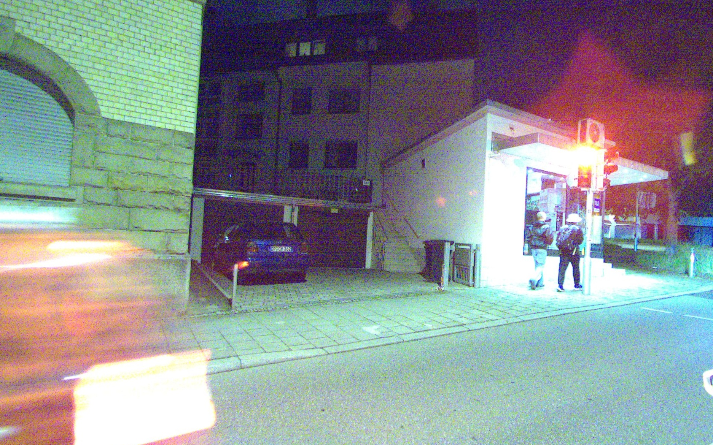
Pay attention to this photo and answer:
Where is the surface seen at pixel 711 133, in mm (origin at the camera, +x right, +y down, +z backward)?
(14092, -3390, -14795)

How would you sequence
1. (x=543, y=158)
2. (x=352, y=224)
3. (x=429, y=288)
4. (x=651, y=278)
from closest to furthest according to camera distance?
(x=429, y=288) < (x=543, y=158) < (x=651, y=278) < (x=352, y=224)

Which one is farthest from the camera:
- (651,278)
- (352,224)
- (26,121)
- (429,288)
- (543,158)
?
(352,224)

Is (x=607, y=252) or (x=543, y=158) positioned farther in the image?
(x=607, y=252)

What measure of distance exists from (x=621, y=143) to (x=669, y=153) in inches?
72.0

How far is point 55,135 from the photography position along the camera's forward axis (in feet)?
16.6

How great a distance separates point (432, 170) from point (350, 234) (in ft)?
12.5

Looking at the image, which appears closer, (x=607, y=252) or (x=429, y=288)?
(x=429, y=288)

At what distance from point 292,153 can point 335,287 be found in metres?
15.4

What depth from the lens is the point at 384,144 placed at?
17458mm

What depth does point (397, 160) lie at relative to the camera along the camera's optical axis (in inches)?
584

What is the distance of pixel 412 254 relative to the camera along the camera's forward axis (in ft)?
42.4

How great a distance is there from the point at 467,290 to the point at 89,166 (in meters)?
6.97

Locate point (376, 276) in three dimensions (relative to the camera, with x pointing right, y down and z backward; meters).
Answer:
(0.52, 1.37, -9.89)

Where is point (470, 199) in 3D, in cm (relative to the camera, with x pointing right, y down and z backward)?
(286, -56, -939)

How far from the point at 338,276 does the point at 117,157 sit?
230 inches

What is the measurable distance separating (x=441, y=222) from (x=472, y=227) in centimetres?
165

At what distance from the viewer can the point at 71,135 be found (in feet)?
16.3

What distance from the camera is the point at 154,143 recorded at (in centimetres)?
542

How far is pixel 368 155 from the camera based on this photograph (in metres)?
17.6

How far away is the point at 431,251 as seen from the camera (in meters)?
9.88

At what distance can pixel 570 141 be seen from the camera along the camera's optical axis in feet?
28.5

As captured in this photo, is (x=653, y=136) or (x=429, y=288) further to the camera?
(x=653, y=136)
